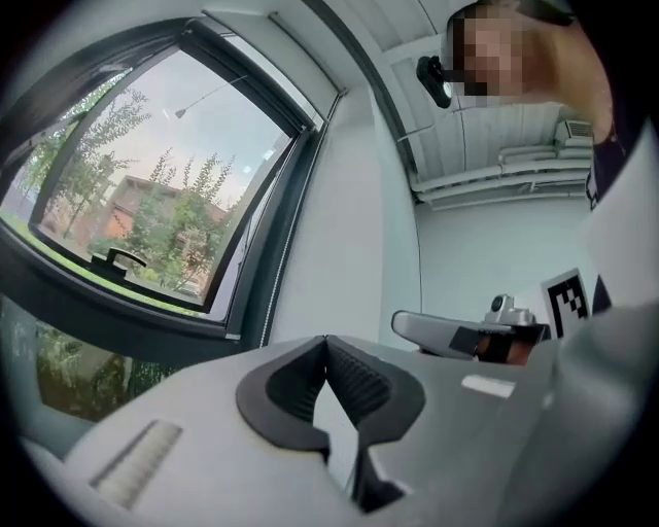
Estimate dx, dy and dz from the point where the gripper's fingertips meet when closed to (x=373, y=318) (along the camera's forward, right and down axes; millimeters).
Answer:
(86, 54, 23)

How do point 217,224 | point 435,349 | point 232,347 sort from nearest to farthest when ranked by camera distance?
1. point 435,349
2. point 232,347
3. point 217,224

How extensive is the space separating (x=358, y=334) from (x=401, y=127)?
1.761m

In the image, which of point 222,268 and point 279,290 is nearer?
point 279,290

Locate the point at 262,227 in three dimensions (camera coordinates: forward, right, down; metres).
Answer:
(0.359, -0.157, -0.081)

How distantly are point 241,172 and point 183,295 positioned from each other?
0.430m

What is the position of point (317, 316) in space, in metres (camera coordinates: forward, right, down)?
(0.252, -0.015, 0.093)

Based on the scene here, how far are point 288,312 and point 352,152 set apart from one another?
1.448ft

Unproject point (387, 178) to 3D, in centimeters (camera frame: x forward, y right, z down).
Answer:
(32.6, 14.3, -19.5)

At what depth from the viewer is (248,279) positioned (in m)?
0.319

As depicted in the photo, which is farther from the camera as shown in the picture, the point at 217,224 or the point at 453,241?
the point at 453,241

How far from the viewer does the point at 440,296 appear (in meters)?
1.351

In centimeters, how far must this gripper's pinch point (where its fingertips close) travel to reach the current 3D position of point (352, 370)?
3.3

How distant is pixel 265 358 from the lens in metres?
0.074

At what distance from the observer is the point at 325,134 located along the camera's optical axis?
578 millimetres

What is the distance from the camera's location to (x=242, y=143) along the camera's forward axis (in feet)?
1.403

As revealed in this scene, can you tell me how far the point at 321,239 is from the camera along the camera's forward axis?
12.57 inches

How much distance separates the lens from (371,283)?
21.7 cm

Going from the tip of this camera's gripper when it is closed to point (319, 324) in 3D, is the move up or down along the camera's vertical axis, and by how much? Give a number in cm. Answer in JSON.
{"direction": "down", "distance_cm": 5.1}

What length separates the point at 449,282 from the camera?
1349 millimetres

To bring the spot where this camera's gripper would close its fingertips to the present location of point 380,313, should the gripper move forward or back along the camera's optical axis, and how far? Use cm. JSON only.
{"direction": "forward", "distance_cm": 8.4}

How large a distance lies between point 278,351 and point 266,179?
56.9 cm

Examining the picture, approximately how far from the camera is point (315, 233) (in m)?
0.340

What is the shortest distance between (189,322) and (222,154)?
1.623ft

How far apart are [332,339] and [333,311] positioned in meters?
0.139

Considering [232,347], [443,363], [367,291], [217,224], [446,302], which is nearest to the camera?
[443,363]

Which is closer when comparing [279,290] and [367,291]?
[367,291]
